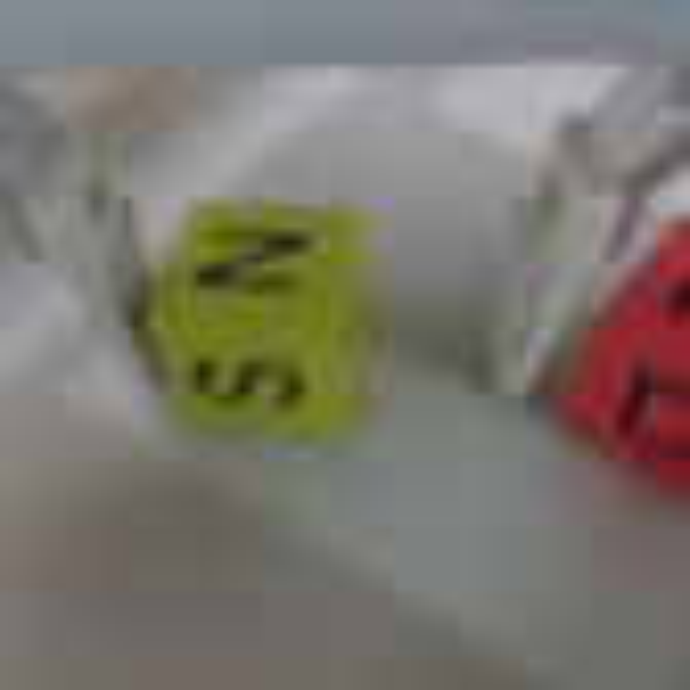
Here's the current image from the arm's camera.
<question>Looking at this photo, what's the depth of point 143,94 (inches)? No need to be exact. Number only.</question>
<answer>10</answer>
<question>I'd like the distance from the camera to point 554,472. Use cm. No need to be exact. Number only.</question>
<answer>17</answer>
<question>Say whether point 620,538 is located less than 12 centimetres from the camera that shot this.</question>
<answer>nope</answer>
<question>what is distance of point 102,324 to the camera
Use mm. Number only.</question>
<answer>175</answer>
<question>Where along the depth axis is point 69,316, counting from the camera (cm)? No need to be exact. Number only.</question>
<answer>20</answer>
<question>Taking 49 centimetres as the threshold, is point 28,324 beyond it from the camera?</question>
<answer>nope</answer>
